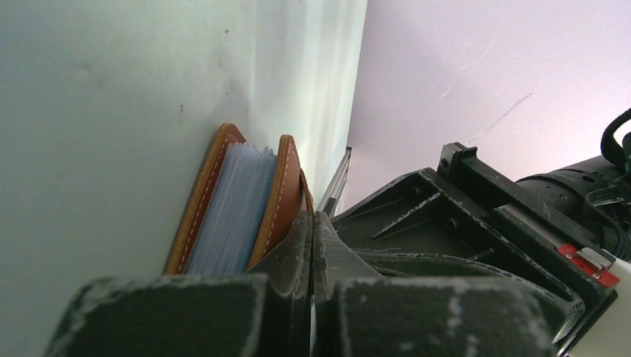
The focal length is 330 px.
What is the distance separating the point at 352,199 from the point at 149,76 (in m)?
0.659

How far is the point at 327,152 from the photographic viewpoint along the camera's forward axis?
40.1cm

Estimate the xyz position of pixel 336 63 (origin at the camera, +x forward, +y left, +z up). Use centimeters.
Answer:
(34.6, -2.2, 12.2)

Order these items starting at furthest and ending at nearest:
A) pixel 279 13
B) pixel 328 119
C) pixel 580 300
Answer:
1. pixel 328 119
2. pixel 279 13
3. pixel 580 300

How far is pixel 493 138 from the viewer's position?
0.604 m

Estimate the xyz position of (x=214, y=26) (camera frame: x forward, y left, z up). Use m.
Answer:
(0.107, 0.033, 0.050)

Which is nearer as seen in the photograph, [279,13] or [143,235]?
[143,235]

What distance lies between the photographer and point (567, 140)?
573 mm

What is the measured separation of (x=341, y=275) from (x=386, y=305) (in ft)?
0.155

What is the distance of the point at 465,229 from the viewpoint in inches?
6.27

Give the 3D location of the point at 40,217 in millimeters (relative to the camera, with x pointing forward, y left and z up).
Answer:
(61, 52, -7)

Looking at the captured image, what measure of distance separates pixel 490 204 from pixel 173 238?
0.149m

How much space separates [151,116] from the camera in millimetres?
85

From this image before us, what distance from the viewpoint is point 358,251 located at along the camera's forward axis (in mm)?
158

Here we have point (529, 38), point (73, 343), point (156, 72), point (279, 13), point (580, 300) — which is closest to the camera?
point (73, 343)

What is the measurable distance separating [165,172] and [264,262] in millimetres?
40

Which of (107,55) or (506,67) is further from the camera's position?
(506,67)

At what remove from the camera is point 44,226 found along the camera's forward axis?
6.2 centimetres

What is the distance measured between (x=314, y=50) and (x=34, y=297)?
0.224 m

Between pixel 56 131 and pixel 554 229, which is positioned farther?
pixel 554 229

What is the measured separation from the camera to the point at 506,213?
0.474 feet

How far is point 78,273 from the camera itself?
0.071m

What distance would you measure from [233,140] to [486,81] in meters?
0.578
